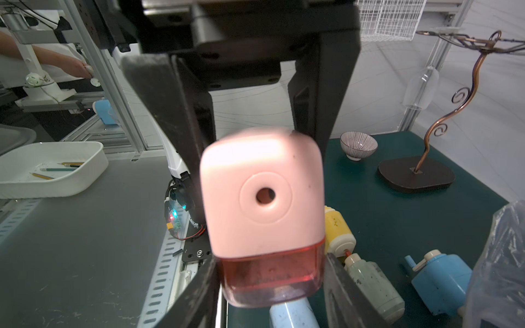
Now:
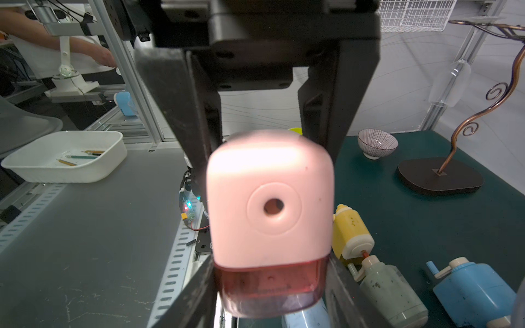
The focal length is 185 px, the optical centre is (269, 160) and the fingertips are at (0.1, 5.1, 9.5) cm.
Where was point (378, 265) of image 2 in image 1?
[359, 262]
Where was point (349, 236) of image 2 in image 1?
[332, 237]
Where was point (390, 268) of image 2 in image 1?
[370, 265]
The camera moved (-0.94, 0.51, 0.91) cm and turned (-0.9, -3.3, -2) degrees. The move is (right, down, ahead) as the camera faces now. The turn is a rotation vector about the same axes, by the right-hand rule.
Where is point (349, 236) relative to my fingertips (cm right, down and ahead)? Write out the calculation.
Match in image 1: (332, 237)
Lens distortion: small
With the camera's turn undone = (332, 237) rotated by (0.9, 3.3, 2) degrees = (341, 238)
Parallax in x = 341 - 349 = -8 px, too small to triangulate
Depth ≈ 30.3 cm
Right of the camera ≈ 13.1 cm
Down from the camera ≈ 11.8 cm
From the fingertips = (right, down, depth) - fingertips = (13.1, 11.8, 30.3) - (0.1, 5.1, 9.5) = (13.0, 6.7, 20.8) cm
Is that point where the fingertips would close? no
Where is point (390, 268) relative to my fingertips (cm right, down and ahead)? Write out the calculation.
Match in image 1: (370, 265)
Lens distortion: small, but non-square pixels can throw off triangulation
Depth ≈ 26.6 cm
Right of the camera ≈ 17.4 cm
Down from the camera ≈ 14.7 cm
From the fingertips = (right, down, depth) - fingertips = (17.4, 14.7, 26.6) - (0.1, 5.1, 9.5) = (17.3, 9.6, 17.1) cm
Is that point where the fingertips would close? no
